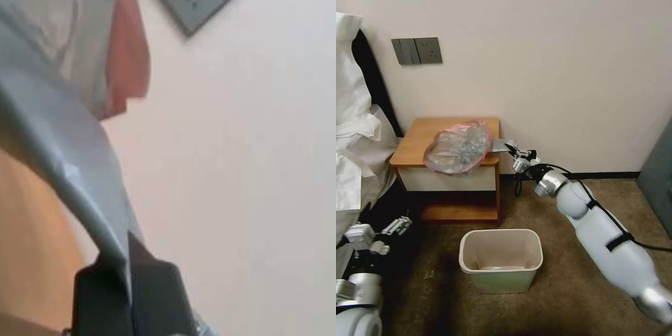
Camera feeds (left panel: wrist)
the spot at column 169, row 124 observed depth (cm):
54.9
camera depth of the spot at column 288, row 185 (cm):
50.7
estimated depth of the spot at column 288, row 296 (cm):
47.2
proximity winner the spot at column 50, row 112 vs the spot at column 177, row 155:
spot at column 50, row 112
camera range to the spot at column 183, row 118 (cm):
54.9
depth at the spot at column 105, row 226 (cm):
11.3
